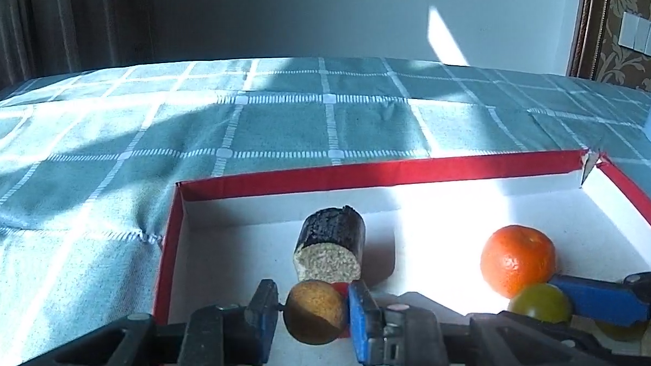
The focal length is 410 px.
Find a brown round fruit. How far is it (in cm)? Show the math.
Pixel: (315, 311)
Edge pixels: (315, 280), (315, 344)
Apparent size = 344 - 280 = 64 px
True size ≈ 2.3 cm
Depth = focal length * true size / apparent size = 410 * 2.3 / 64 = 14.7 cm
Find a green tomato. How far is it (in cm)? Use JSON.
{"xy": [541, 301], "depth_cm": 15.3}
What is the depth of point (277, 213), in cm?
24.7
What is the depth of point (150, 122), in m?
0.370
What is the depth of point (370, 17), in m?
0.992
